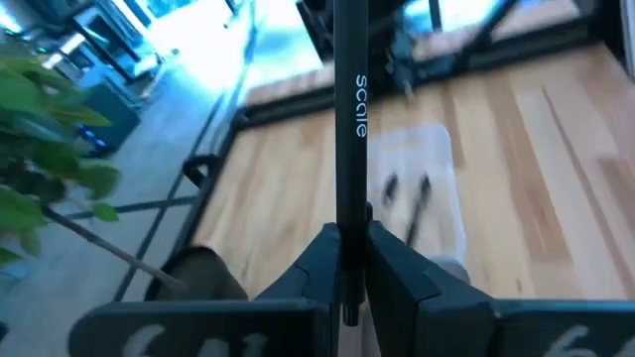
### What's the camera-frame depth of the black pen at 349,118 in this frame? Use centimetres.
Around 8.6 centimetres.

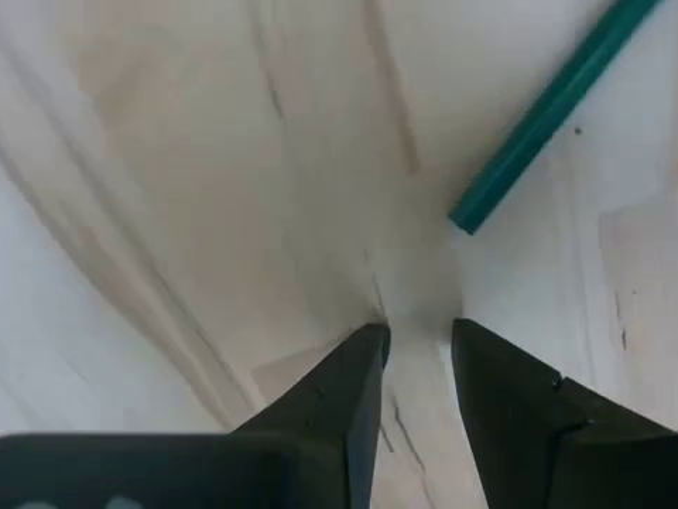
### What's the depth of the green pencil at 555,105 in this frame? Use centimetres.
Around 8.4 centimetres.

